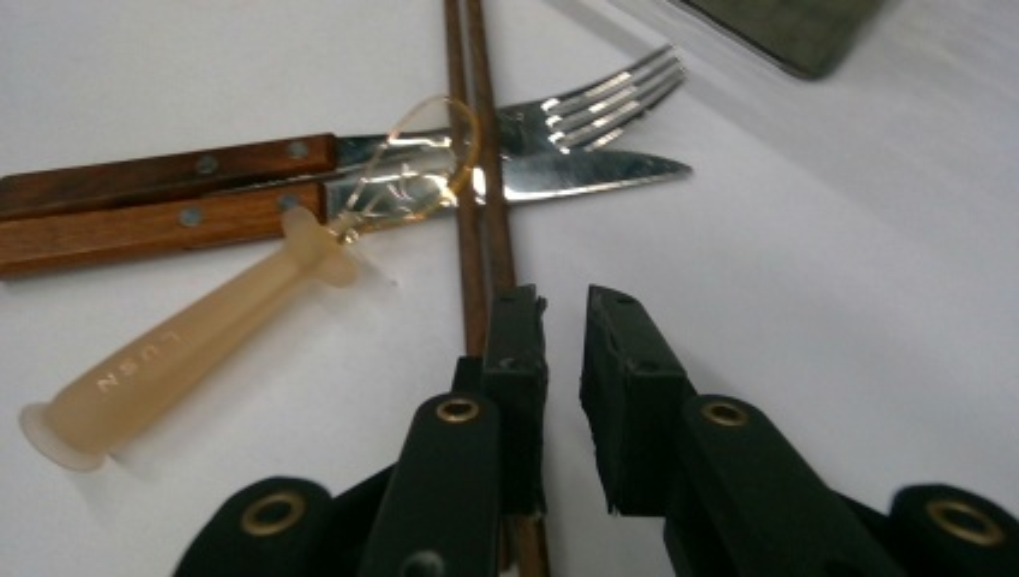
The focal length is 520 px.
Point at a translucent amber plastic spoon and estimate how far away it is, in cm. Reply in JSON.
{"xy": [118, 397], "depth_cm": 11.8}
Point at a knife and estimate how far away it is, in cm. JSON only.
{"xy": [54, 239], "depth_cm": 14.1}
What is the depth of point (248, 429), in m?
0.134
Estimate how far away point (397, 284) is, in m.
0.148
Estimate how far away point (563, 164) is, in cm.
15.7
